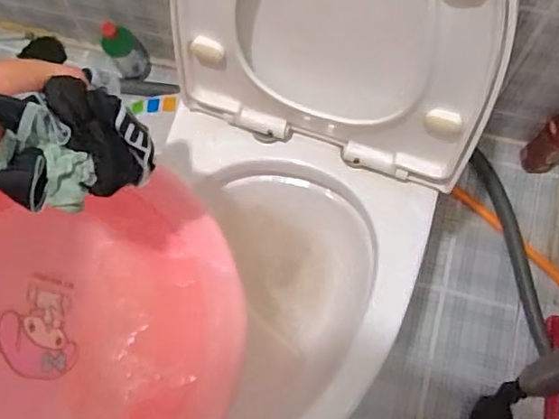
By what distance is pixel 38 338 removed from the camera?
0.639 meters

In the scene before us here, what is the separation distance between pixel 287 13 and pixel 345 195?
274mm

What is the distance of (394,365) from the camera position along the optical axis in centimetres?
105.1

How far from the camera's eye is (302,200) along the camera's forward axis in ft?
2.988

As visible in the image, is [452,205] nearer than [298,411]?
No

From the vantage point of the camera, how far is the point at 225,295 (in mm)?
687

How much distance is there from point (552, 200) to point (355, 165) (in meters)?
0.592

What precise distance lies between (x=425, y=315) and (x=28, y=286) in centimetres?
75.2

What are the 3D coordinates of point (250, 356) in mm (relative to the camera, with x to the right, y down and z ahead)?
(-39, 199, 774)

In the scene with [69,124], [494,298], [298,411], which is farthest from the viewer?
[494,298]

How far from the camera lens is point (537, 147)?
1081mm

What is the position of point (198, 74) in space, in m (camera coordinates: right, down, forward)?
(-0.105, -0.175, 0.742)

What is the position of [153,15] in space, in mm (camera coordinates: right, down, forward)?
(-257, -397, 1173)

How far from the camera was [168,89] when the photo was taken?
1.281 m

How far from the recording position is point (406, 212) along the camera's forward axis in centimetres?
77.7

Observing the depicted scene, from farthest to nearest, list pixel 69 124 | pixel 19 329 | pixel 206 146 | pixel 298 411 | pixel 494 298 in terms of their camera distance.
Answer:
pixel 494 298
pixel 206 146
pixel 298 411
pixel 19 329
pixel 69 124

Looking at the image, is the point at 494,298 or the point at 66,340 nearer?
the point at 66,340

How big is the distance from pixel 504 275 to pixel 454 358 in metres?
0.190

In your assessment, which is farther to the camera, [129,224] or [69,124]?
[129,224]

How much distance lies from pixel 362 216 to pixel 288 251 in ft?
0.523

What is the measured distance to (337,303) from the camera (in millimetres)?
880

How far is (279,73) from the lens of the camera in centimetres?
68.6

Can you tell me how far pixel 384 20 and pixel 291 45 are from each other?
115 mm
